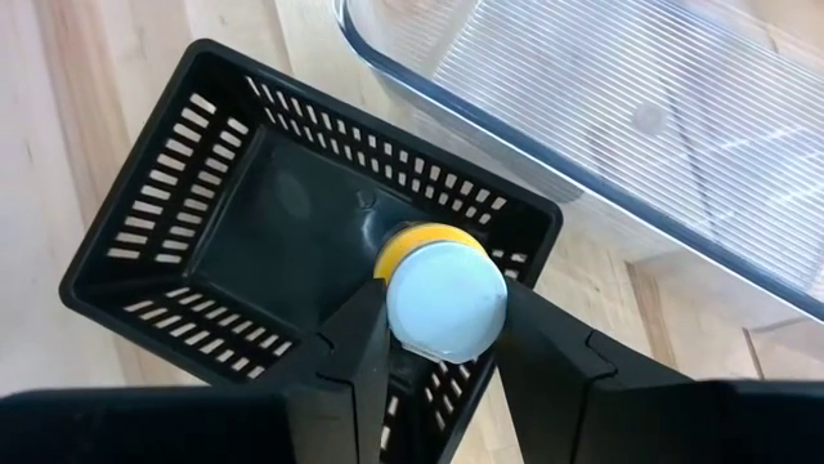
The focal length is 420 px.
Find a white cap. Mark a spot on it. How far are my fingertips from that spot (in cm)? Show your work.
Where the fingertips would meet: at (452, 301), depth ≈ 10.9 cm
White cap: at (447, 285), depth ≈ 9.2 cm
Ahead = object depth - fingertip depth = 9.2 - 10.9 = -1.7 cm
Right of the fingertips ≈ -0.3 cm
Down from the fingertips ≈ -0.6 cm
Distance = √(ahead² + right² + down²) = √((-1.7)² + (-0.3)² + (-0.6)²) = 1.8 cm
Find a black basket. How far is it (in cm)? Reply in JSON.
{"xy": [271, 182], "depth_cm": 20.6}
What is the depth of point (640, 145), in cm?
20.3
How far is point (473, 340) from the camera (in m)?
0.092
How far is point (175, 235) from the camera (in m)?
0.188
